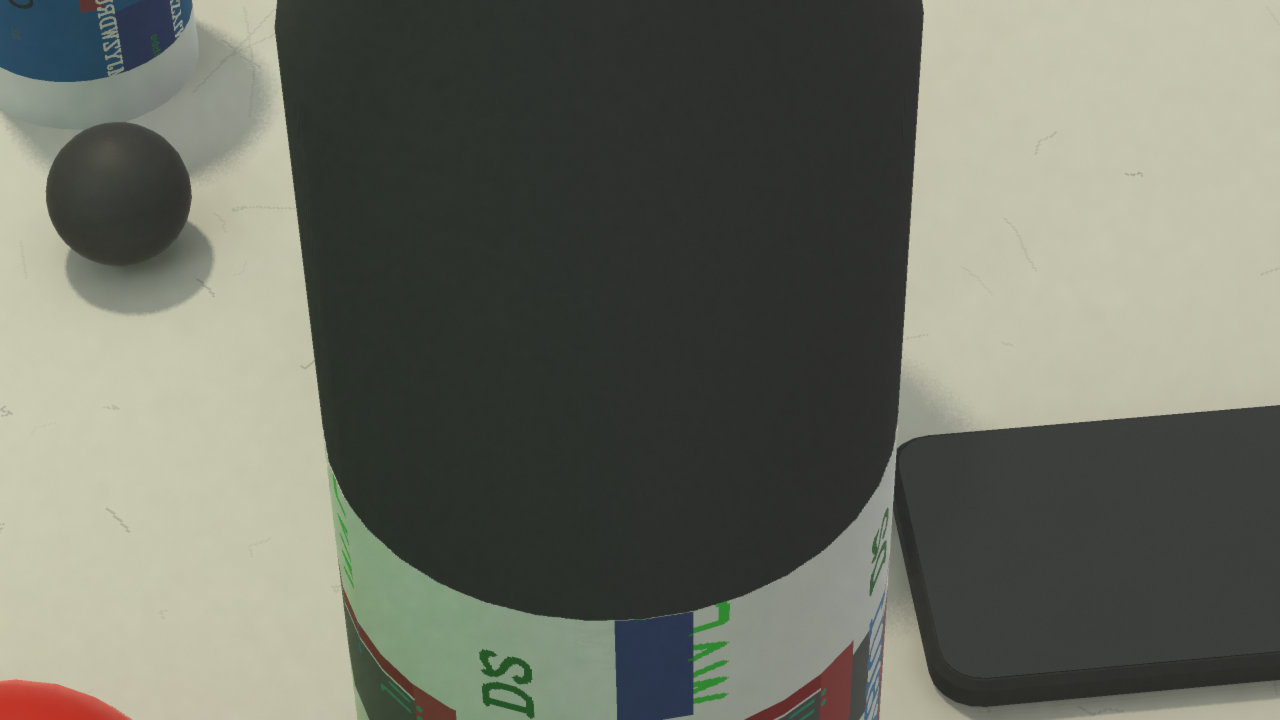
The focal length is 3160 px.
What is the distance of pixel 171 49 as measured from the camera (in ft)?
2.524

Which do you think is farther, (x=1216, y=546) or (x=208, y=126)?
(x=208, y=126)

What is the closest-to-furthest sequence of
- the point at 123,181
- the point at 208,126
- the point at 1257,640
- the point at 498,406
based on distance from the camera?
the point at 498,406, the point at 1257,640, the point at 123,181, the point at 208,126

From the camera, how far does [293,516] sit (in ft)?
2.225

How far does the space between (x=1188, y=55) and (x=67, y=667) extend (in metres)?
0.319

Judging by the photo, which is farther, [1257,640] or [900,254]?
[1257,640]

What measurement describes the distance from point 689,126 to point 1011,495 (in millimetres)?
287

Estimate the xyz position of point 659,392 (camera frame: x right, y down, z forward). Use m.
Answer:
(0.003, 0.004, 0.422)

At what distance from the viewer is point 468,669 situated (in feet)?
1.540

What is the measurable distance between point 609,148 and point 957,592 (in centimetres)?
27.3

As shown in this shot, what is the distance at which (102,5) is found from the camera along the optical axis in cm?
74.5

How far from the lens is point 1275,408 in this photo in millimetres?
686

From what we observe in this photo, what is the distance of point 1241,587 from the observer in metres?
0.650

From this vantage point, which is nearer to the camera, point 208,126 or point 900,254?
point 900,254

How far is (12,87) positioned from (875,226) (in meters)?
0.388

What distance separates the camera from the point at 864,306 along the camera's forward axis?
435 millimetres

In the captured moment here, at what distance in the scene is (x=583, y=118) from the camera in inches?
15.55

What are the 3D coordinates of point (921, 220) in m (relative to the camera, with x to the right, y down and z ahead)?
(0.066, -0.033, 0.742)

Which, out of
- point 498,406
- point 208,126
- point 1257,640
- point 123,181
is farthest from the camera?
point 208,126

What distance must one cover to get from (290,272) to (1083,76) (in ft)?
0.662

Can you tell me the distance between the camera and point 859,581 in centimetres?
47.9

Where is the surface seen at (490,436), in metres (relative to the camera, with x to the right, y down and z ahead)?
(-0.020, 0.010, 0.431)

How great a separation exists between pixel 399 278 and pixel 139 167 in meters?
0.308
